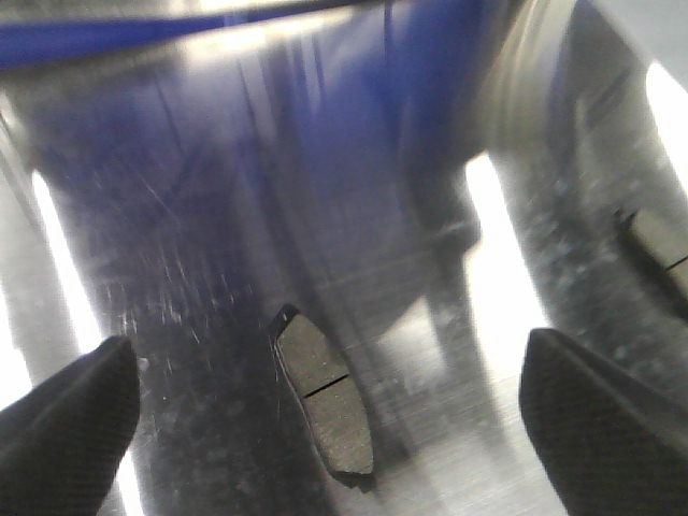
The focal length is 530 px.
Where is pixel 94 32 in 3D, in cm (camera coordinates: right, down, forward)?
(-20.4, -17.4, 45.9)

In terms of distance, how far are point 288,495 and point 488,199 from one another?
253mm

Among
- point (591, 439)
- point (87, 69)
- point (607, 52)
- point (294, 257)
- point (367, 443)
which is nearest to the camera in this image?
point (591, 439)

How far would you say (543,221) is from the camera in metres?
0.408

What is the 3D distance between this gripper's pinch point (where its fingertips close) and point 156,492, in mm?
229

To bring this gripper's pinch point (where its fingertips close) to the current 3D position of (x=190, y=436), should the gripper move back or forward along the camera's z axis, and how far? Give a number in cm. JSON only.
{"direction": "forward", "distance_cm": 18.9}

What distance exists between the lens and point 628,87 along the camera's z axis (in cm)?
49.1

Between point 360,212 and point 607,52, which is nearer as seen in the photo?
point 360,212

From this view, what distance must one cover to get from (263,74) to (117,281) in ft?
0.692

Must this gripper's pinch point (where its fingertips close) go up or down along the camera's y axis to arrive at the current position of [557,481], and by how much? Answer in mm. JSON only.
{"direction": "down", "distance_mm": 19}

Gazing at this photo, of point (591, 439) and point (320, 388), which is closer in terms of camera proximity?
point (591, 439)

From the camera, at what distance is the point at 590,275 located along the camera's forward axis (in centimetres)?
38.9

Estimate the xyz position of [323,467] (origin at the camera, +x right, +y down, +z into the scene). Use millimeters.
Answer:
(-5, 135, 310)

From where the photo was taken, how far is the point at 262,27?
47.8 cm

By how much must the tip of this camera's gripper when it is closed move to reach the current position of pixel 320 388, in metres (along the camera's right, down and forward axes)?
(-0.007, 0.063, 0.201)

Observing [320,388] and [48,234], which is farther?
[48,234]

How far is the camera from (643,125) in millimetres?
470

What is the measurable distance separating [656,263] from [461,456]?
20.7cm

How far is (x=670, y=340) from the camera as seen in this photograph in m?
0.371

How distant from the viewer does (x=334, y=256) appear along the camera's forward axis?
0.376 metres

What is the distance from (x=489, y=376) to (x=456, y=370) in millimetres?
22

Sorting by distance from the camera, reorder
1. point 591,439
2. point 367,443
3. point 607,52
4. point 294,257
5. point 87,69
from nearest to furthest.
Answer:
1. point 591,439
2. point 367,443
3. point 294,257
4. point 87,69
5. point 607,52

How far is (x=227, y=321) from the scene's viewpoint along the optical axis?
34.6 cm

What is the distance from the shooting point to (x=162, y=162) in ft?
1.309

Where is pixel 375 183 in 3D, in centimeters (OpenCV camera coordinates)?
(3.4, -4.0, 40.9)

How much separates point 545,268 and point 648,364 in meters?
0.090

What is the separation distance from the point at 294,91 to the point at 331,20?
0.097 meters
